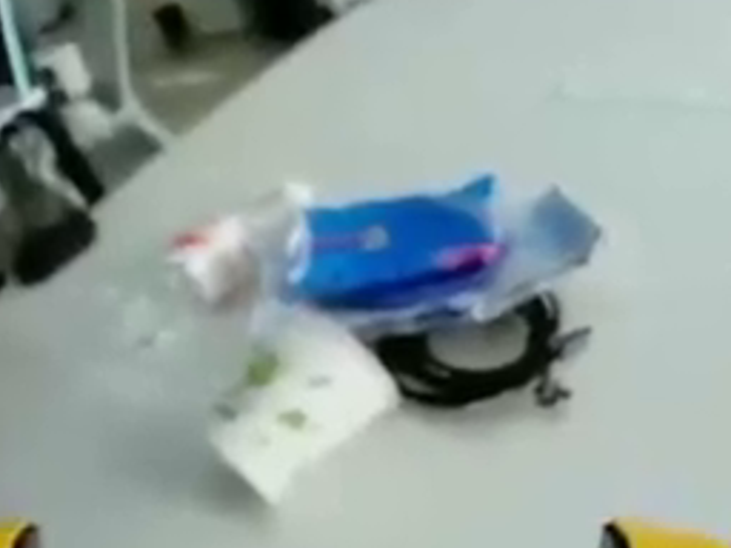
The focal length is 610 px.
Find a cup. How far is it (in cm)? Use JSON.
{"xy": [295, 401], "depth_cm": 27.3}
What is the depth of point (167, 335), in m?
0.43
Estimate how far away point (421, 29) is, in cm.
79.4
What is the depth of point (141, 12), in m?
4.21
